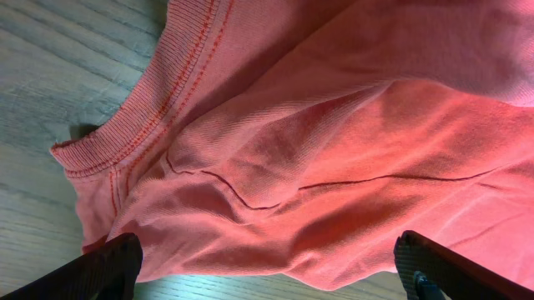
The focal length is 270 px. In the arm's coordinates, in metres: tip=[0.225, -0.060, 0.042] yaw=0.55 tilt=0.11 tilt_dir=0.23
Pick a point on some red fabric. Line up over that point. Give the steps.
Red fabric: at (312, 133)
Going straight down, the gripper lands at: (256, 172)
Offset right in the image ≈ 0.026 m
Offset up in the image ≈ 0.022 m
Image right, in the arm's axes = (cos(yaw), sin(yaw)) = (cos(0.55), sin(0.55)) = (0.853, 0.523)
Image up, in the arm's axes = (-sin(yaw), cos(yaw)) = (-0.523, 0.853)
Move = offset right · image right + offset up · image up = 0.026 · (0.853, 0.523) + 0.022 · (-0.523, 0.853) = (0.011, 0.032) m
Target = tip + move = (0.225, -0.060) + (0.011, 0.032) = (0.236, -0.028) m
Distance to move = √(0.011² + 0.032²) = 0.034 m
Lined up before moving (within 0.02 m)? 0.034 ≥ 0.02, so no
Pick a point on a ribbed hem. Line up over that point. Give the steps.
Ribbed hem: at (86, 155)
Going straight down, the gripper lands at: (256, 172)
Offset right in the image ≈ -0.082 m
Offset up in the image ≈ 0.010 m
Image right, in the arm's axes = (cos(yaw), sin(yaw)) = (cos(0.55), sin(0.55)) = (0.853, 0.523)
Image up, in the arm's axes = (-sin(yaw), cos(yaw)) = (-0.523, 0.853)
Move = offset right · image right + offset up · image up = -0.082 · (0.853, 0.523) + 0.010 · (-0.523, 0.853) = (-0.075, -0.034) m
Target = tip + move = (0.225, -0.060) + (-0.075, -0.034) = (0.150, -0.094) m
Distance to move = √((-0.075)² + (-0.034)²) = 0.082 m
Lined up before moving (within 0.02 m)? 0.082 ≥ 0.02, so no
